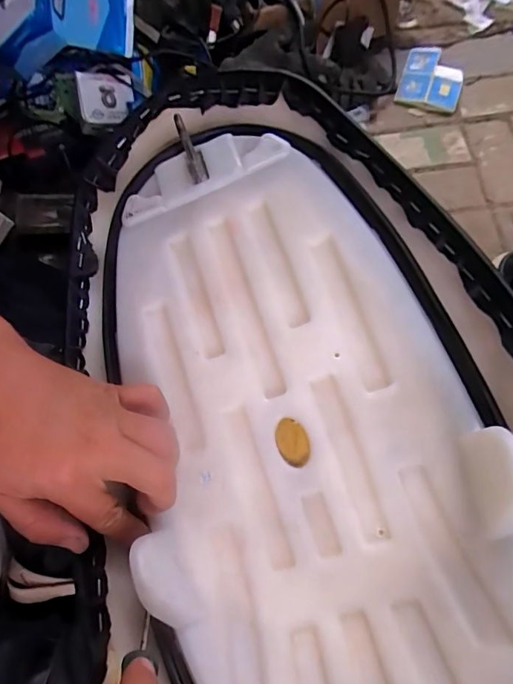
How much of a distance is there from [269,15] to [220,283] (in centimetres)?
82.4

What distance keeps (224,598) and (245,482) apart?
0.238 feet

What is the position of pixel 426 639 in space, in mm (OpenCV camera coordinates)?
(90, 158, 221)

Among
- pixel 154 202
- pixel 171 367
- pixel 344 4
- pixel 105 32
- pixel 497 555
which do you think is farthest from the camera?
pixel 344 4

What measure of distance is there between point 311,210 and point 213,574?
0.255 metres

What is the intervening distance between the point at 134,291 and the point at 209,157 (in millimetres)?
119

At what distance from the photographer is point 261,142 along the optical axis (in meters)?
0.354

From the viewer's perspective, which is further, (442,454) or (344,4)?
(344,4)

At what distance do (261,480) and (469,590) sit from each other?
0.128 m

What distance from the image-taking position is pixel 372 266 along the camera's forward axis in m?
0.306

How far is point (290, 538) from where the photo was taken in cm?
26.9

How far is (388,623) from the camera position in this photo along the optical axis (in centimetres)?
23.5

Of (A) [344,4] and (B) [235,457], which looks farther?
(A) [344,4]

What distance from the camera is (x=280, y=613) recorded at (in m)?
0.248

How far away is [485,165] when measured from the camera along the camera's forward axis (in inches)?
37.60

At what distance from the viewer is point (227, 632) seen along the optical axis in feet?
0.780

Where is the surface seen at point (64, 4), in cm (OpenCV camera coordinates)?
(-33.0, -56.1, 82.2)

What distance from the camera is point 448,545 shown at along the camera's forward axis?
0.247 m

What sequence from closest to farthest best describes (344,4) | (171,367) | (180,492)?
(180,492) < (171,367) < (344,4)

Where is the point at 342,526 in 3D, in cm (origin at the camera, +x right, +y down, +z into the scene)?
(5.3, 11.6, 26.5)

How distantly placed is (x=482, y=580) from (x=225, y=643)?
143 millimetres

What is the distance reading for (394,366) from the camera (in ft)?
0.931

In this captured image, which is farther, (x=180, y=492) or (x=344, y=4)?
(x=344, y=4)
